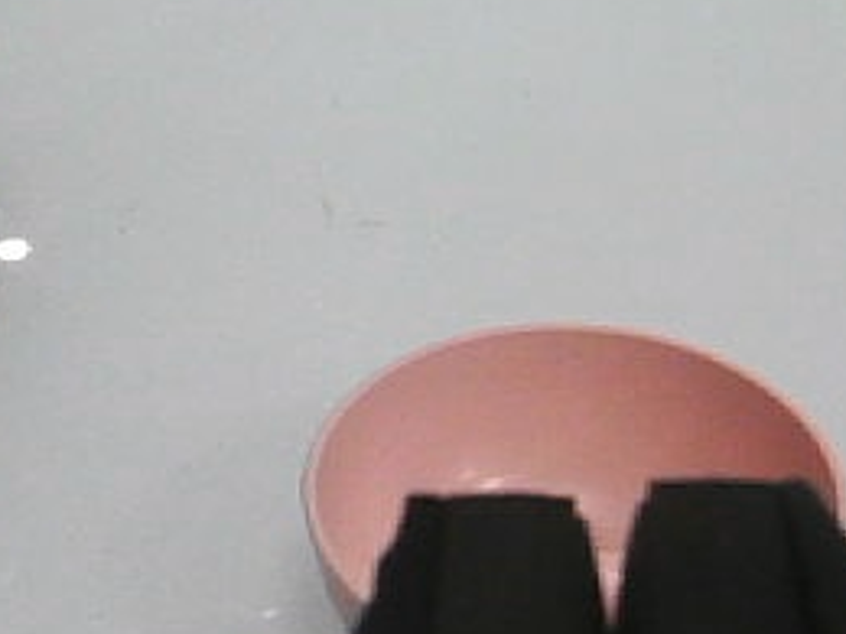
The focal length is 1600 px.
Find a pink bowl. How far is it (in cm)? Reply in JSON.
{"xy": [587, 417], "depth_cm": 46.3}
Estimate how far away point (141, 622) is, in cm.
42.9
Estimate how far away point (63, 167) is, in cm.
64.6
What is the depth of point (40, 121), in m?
0.682
